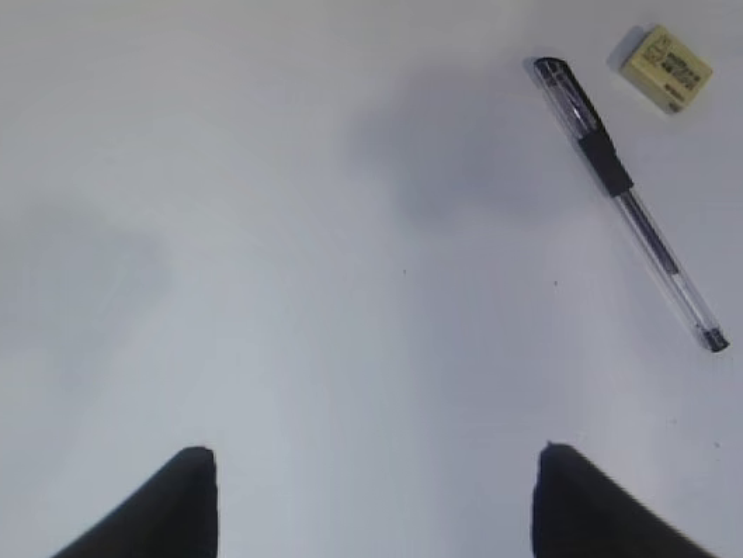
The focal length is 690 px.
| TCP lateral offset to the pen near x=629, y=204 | Right: 11.5 centimetres. |
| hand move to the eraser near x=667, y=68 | Right: 12.7 centimetres, then up: 6.4 centimetres, then forward: 21.7 centimetres. |
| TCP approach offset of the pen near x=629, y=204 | 20.5 centimetres. |
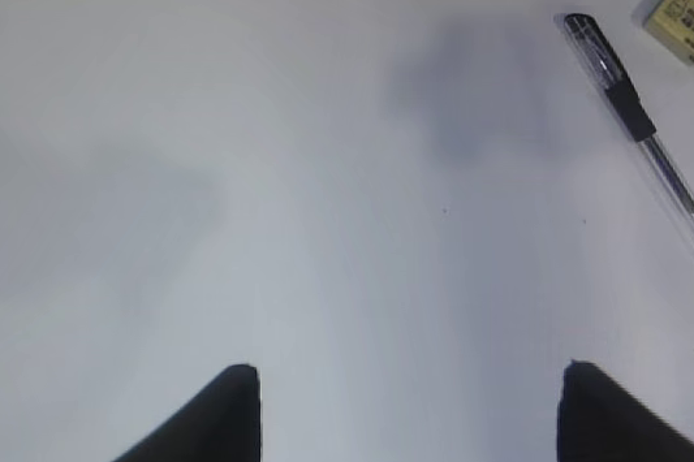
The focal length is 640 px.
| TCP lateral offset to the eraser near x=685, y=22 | Right: 12.9 centimetres. |
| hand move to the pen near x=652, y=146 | Right: 11.8 centimetres, then up: 0.5 centimetres, then forward: 20.5 centimetres. |
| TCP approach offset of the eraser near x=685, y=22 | 21.6 centimetres. |
